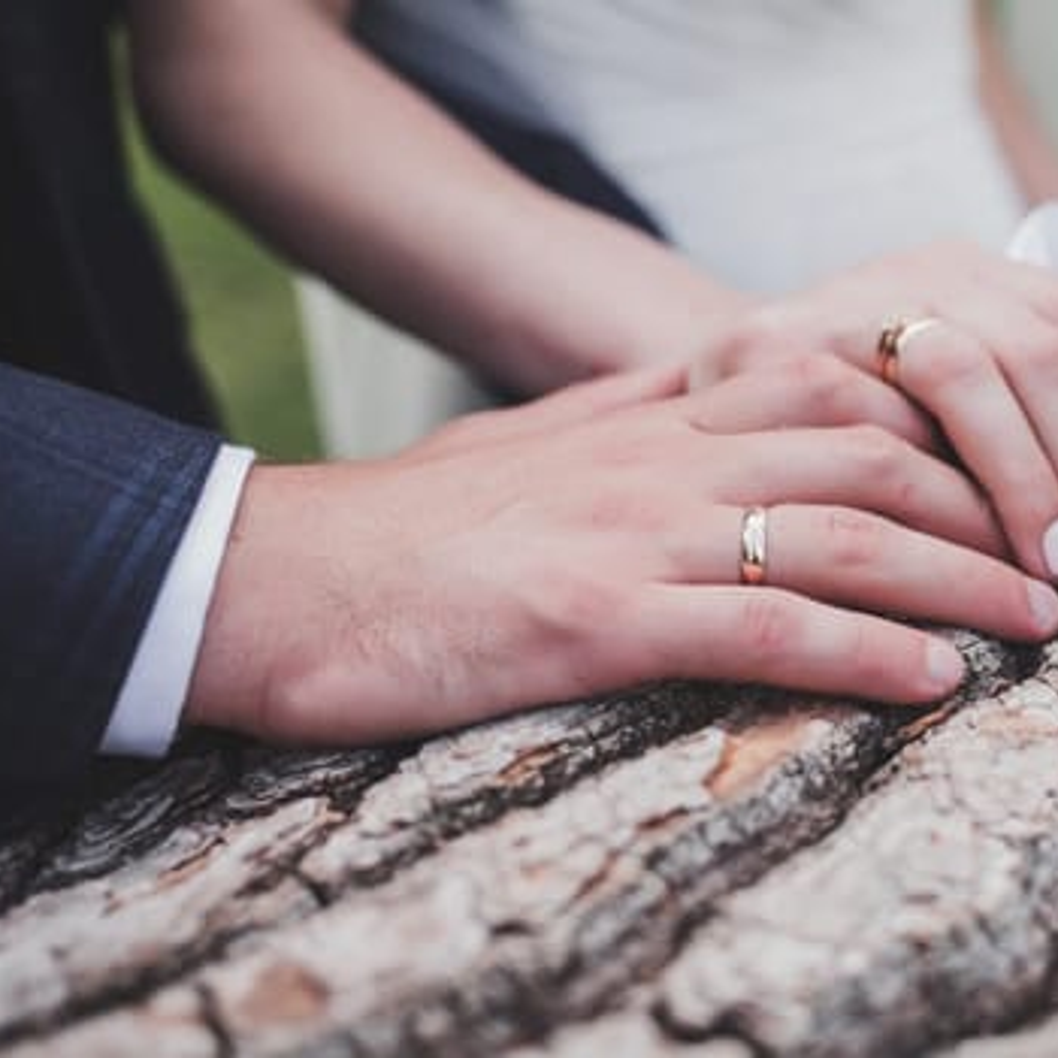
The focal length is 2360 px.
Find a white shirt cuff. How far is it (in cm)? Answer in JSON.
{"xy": [176, 618], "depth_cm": 56.7}
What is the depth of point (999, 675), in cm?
58.7
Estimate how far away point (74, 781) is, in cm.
57.4
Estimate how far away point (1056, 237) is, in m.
0.726
